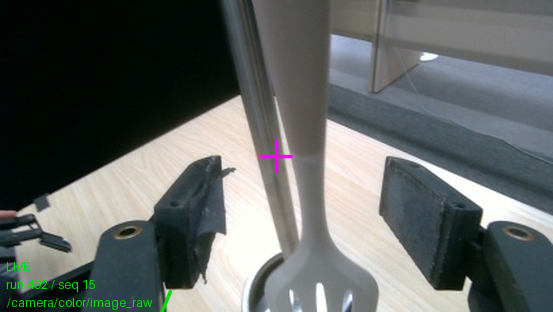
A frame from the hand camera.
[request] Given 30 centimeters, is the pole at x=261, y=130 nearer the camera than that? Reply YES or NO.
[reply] YES
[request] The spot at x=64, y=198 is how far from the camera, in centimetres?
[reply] Approx. 54.0 centimeters
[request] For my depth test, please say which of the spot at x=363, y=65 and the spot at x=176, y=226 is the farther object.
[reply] The spot at x=363, y=65
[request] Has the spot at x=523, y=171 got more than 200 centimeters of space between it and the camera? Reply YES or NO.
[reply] NO
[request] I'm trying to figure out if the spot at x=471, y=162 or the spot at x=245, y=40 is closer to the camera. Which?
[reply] The spot at x=245, y=40
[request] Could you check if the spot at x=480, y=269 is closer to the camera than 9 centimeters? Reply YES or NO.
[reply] YES
